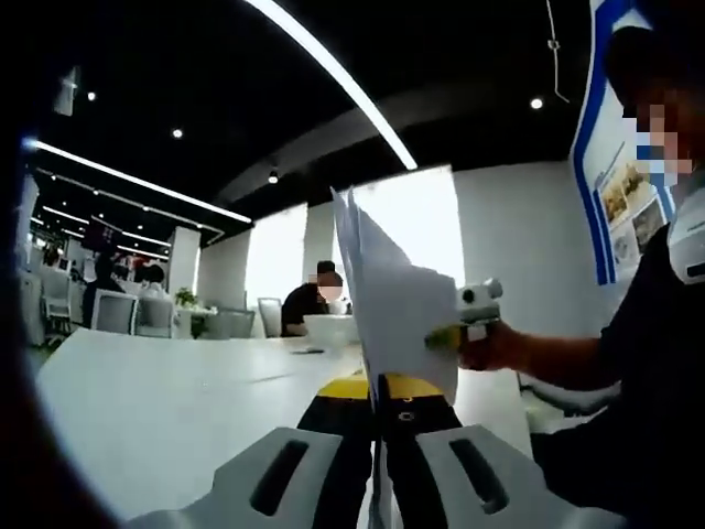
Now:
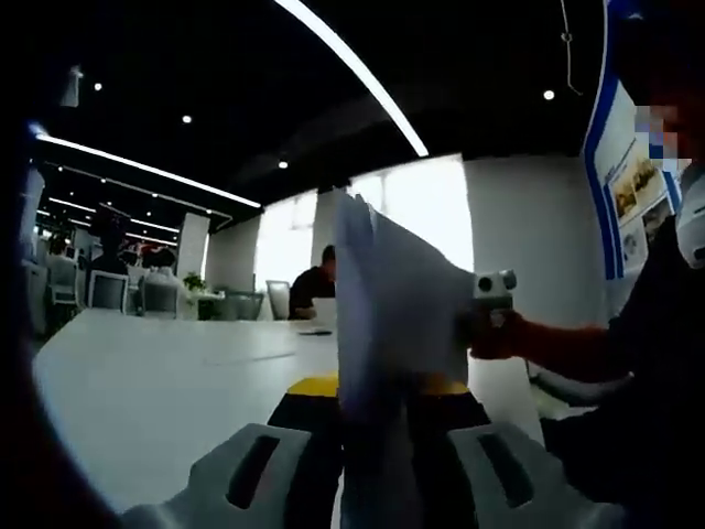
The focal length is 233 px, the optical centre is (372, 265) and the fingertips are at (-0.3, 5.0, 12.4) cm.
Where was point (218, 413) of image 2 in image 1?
[220, 435]
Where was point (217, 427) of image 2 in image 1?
[220, 448]
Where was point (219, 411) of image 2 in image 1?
[222, 432]
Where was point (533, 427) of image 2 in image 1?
[521, 438]
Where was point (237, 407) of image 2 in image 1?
[238, 427]
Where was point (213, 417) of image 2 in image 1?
[215, 439]
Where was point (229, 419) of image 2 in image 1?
[231, 439]
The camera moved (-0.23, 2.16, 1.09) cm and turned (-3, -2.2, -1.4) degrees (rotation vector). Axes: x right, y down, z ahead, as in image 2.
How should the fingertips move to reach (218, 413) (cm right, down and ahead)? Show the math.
Same point in image 1: (220, 435)
Lens distortion: too large to triangulate
Depth ≈ 20.5 cm
Right of the camera ≈ -20.0 cm
Down from the camera ≈ 19.3 cm
From the fingertips = (right, down, depth) − fingertips = (-20.0, 19.3, 20.5) − (-0.3, 5.0, 12.4) = (-19.7, 14.3, 8.1) cm
If I closed now, would that point be between the fingertips? no
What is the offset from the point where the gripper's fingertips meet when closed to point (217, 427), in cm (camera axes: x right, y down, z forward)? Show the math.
Same point in image 1: (220, 448)
Lens distortion: too large to triangulate
Depth ≈ 17.6 cm
Right of the camera ≈ -18.2 cm
Down from the camera ≈ 19.0 cm
From the fingertips = (right, down, depth) − fingertips = (-18.2, 19.0, 17.6) − (-0.3, 5.0, 12.4) = (-17.9, 14.0, 5.2) cm
If I closed now, would that point be between the fingertips? no
